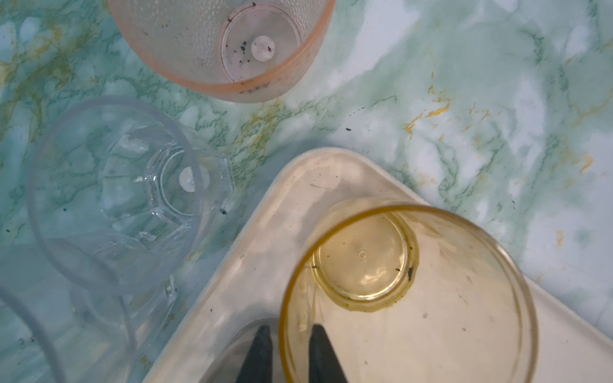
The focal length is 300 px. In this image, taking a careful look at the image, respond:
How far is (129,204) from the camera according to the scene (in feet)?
0.566

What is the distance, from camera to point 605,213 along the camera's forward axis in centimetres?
17.0

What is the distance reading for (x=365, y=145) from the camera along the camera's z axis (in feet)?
0.552

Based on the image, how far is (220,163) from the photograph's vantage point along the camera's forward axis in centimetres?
16.9

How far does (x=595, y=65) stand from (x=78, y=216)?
296 mm

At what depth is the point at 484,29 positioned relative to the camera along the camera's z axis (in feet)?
0.528

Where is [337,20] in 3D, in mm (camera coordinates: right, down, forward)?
(17, -88, 161)

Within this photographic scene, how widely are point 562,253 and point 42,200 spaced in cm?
29.3

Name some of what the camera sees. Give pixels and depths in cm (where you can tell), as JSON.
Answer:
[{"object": "worktop", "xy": [539, 57], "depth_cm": 16.2}, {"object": "pink glass", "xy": [226, 2]}, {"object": "clear glass", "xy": [118, 197]}]

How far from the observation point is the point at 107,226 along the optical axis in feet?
0.571

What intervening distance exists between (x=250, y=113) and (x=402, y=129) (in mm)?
84

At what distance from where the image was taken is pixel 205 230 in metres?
0.173

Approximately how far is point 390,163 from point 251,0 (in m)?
0.114

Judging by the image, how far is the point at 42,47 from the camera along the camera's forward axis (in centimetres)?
16.4

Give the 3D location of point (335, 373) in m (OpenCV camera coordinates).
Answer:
(0.007, 0.041, 0.077)
